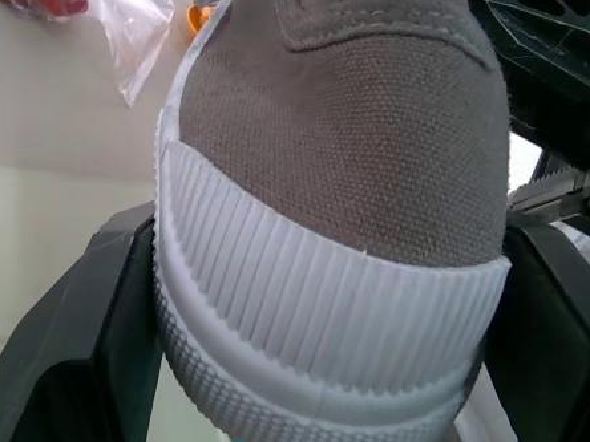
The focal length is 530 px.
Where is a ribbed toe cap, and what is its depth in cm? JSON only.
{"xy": [332, 309], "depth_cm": 6.1}
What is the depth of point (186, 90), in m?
0.089
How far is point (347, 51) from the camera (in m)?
0.067
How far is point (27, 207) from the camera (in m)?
0.271
